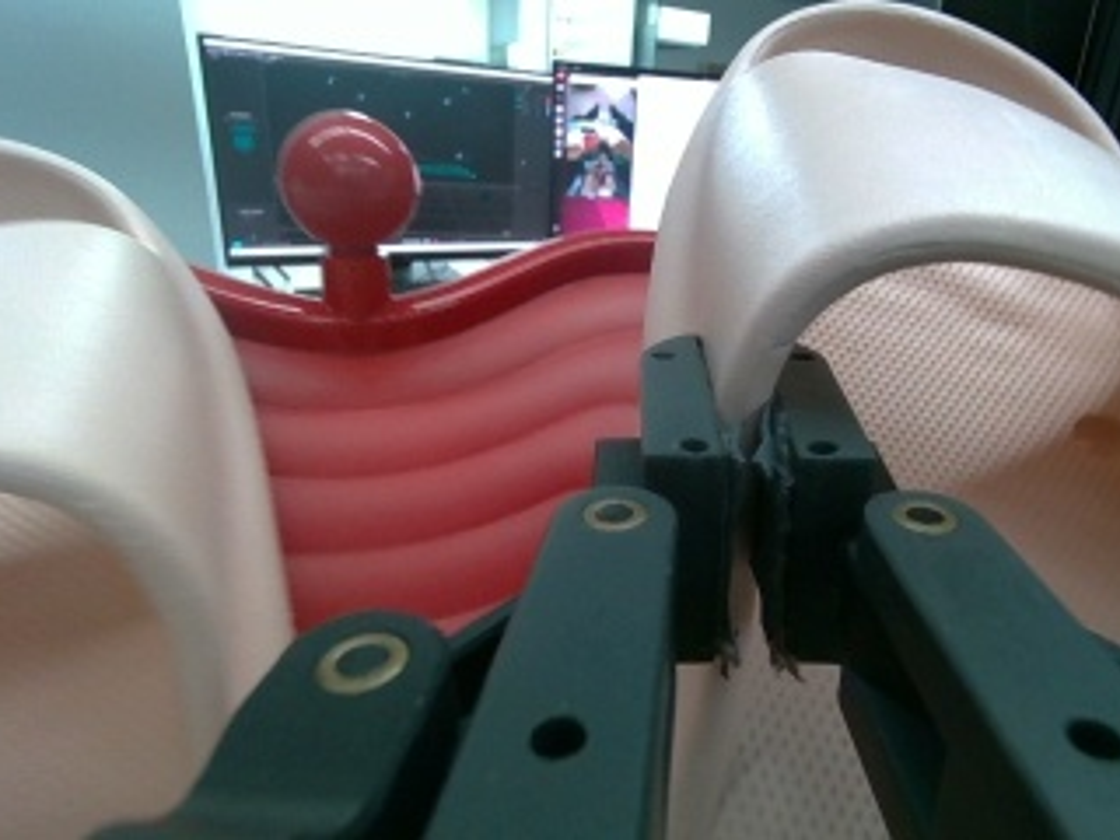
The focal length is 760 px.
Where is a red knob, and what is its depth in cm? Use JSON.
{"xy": [348, 169], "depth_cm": 17.7}
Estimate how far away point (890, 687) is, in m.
0.075
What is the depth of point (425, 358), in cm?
20.1
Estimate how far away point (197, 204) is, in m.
1.429
